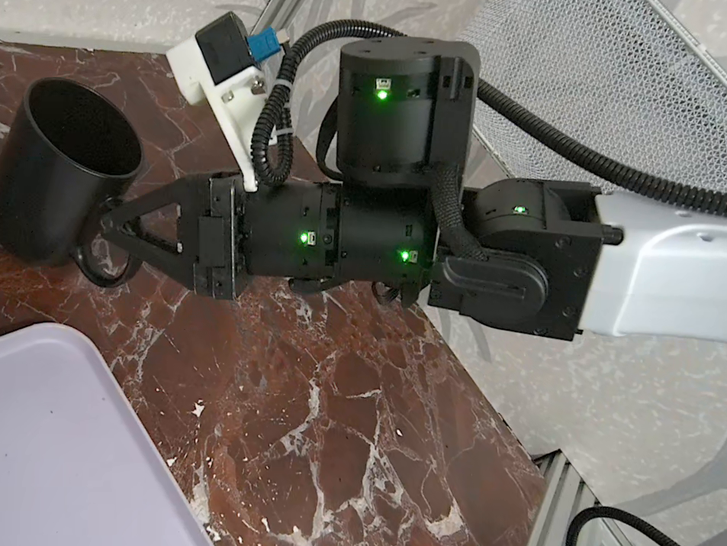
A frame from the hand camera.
**How far away from the viewer does the spot at x=336, y=470 sit?**
Estimated at 47.0 cm.

**How far is the spot at x=585, y=502 beyond the spot at x=346, y=231 as seen from the camera?**
44.2 cm farther.

**Which has the larger depth value, the spot at x=234, y=115 or the spot at x=657, y=49?**
The spot at x=657, y=49 is further.

